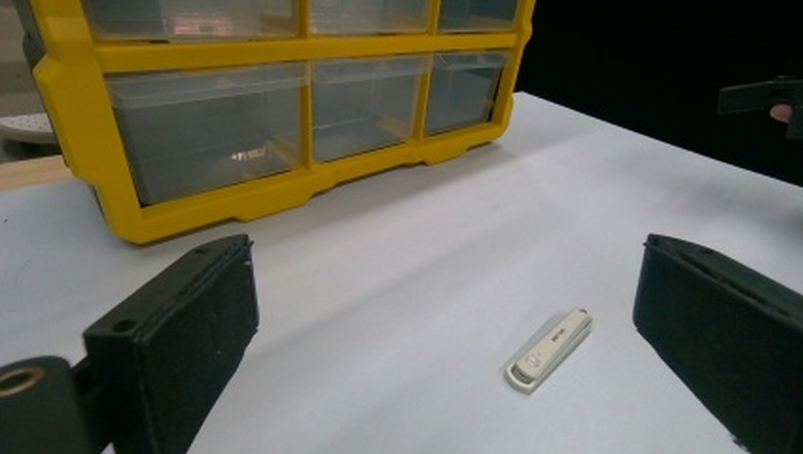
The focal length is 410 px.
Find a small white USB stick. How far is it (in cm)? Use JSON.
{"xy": [548, 349], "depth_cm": 22.1}
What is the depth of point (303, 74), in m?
0.275
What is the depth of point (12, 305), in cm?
21.5
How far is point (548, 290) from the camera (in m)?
0.277
